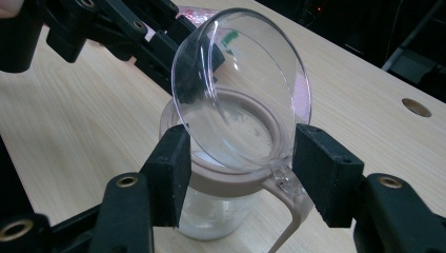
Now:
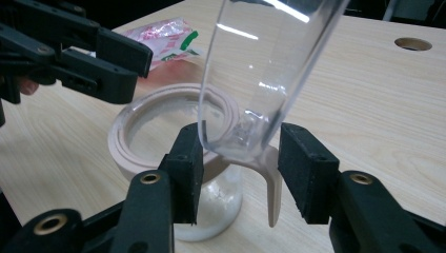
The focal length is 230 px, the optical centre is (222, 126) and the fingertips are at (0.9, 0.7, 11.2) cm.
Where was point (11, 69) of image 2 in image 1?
[102, 35]
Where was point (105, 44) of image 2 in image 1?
[178, 32]
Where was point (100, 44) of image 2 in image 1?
[173, 30]
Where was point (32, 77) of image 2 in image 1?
[113, 48]
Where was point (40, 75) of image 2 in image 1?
[123, 49]
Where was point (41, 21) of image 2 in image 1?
out of view
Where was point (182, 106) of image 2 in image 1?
[231, 110]
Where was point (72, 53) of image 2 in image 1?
[162, 37]
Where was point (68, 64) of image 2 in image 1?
[154, 48]
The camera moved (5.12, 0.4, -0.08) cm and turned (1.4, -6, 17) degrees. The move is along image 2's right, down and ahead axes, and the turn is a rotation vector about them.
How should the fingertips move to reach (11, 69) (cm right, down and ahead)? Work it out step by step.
In image 1: (102, 35)
Lens distortion: small
With the camera's turn undone = (102, 35) rotated by (-1.4, 6, -17) degrees = (113, 79)
Shift in x = 113 − 11 = 102 px
Pixels from centre = 113 − 222 = -109 px
Depth = (focal length × move right − pixels from centre × move ahead) / shift = (230 × 5.12 − (-109) × (-0.08)) / 102 = (1177.6 − 8.72) / 102 = 1168.88 / 102 = 11.5 cm
Right of the camera ≈ -10.7 cm
Down from the camera ≈ -2.9 cm
Offset = (right, down, depth) − fingertips = (-10.7, -2.9, 11.5) − (0.9, 0.7, 11.2) = (-11.6, -3.6, 0.3) cm
If I closed now, would that point be between the fingertips? no
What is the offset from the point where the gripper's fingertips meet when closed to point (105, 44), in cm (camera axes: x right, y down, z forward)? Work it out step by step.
In image 1: (178, 32)
Lens distortion: small
With the camera's turn undone = (178, 32) rotated by (-1.4, 6, -17) degrees = (179, 53)
Shift in x = 179 − 105 = 74 px
Pixels from centre = 179 − 222 = -43 px
Depth = (focal length × move right − pixels from centre × move ahead) / shift = (230 × 5.12 − (-43) × (-0.08)) / 74 = (1177.6 − 3.44) / 74 = 1174.16 / 74 = 15.9 cm
Right of the camera = (x − centre x) × depth / focal length = (105 − 222) × 15.9 / 230 = -8.1 cm
Down from the camera = (y − centre y) × depth / focal length = (44 − 126) × 15.9 / 230 = -5.7 cm
Offset = (right, down, depth) − fingertips = (-8.1, -5.7, 15.9) − (0.9, 0.7, 11.2) = (-9.0, -6.4, 4.7) cm
If I closed now, would that point be between the fingertips? no
